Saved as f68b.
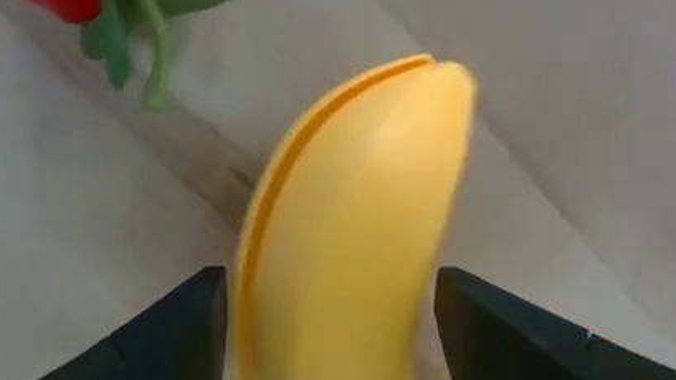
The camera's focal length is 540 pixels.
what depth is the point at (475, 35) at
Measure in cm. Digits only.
11.0
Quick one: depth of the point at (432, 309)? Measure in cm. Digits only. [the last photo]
12.1
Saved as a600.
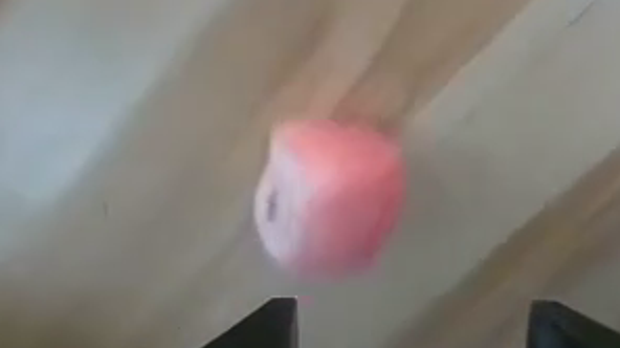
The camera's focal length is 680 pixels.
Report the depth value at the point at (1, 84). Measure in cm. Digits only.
13.3
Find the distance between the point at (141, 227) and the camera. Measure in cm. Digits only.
15.7
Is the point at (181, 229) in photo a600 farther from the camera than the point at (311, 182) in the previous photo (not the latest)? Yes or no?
Yes.
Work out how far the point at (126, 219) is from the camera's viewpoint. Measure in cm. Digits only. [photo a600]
15.5
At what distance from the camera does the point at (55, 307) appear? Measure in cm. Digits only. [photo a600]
16.1
